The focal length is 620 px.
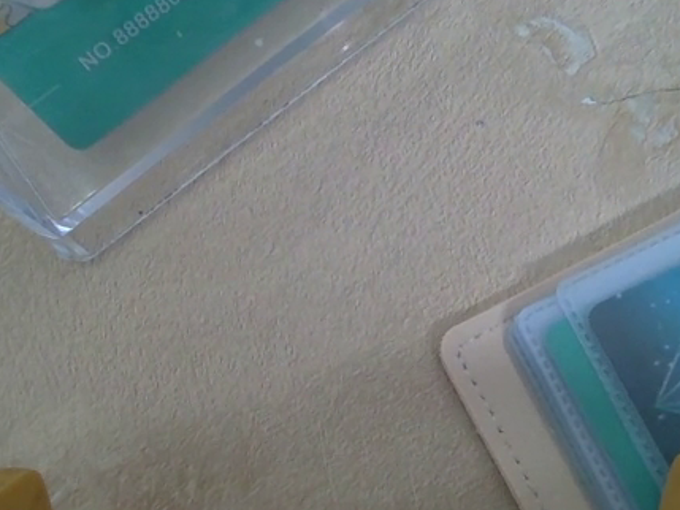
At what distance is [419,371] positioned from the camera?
0.110 metres

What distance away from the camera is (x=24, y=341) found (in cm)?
11.8

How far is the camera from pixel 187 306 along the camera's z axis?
116mm

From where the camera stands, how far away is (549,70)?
118 mm

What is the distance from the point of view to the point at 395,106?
11.9 cm

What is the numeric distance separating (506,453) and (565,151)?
0.056m

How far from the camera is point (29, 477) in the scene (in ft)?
0.294

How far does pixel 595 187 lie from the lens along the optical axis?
0.371ft

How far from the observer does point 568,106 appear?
4.57 inches

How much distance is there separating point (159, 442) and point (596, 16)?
0.115 metres

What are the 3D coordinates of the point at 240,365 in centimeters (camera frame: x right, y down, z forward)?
(-1.8, 2.0, 11.4)

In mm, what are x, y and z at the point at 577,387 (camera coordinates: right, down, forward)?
(39, 22, 100)

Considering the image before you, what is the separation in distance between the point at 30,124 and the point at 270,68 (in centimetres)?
4.4

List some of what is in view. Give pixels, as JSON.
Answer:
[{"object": "clear plastic tray", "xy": [164, 100]}]

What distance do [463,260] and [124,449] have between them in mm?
71
